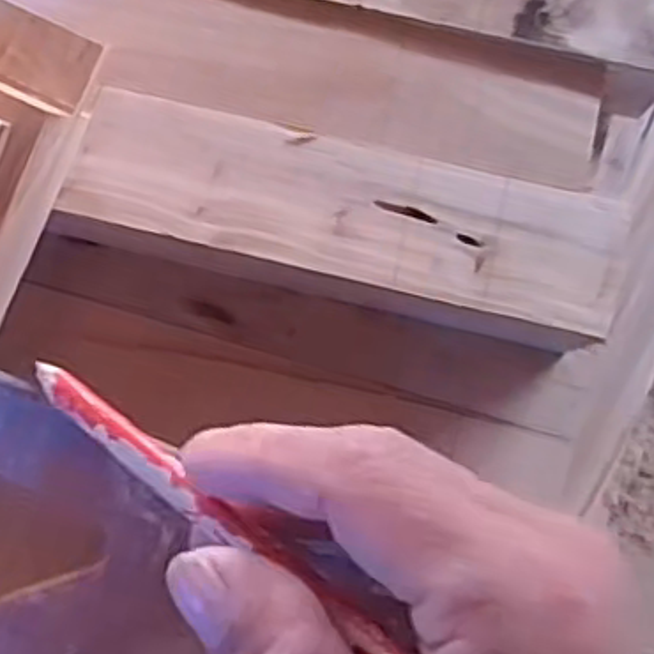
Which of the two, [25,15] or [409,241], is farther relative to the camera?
[409,241]

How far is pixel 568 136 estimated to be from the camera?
1.354ft

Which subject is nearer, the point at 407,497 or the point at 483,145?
the point at 407,497

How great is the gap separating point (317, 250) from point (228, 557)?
0.209m

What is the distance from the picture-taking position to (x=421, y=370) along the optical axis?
1.506 feet

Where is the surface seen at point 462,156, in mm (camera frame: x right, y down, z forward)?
(57, -72, 411)

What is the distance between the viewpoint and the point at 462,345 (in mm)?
459

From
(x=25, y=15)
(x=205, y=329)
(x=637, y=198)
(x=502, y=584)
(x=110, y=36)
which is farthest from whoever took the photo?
(x=637, y=198)

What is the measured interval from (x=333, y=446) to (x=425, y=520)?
0.025 metres

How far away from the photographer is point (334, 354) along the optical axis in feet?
1.498

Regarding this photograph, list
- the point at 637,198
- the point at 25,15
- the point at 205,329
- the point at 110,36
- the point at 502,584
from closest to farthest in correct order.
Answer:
the point at 502,584 < the point at 25,15 < the point at 110,36 < the point at 205,329 < the point at 637,198

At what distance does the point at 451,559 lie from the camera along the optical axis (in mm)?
191

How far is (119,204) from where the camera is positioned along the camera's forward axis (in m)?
0.400

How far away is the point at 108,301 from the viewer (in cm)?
45.0

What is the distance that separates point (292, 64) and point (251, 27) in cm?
2.4

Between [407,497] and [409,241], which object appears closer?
[407,497]

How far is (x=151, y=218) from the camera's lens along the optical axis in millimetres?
400

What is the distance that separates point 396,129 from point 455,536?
0.250 metres

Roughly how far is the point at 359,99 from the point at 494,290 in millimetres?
97

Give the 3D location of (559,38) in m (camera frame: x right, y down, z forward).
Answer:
(0.099, -0.122, 0.411)

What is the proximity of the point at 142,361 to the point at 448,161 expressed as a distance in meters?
0.166

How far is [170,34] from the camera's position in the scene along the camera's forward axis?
40.5 cm

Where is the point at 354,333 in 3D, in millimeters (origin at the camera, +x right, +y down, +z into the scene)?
(12, 2, 457)
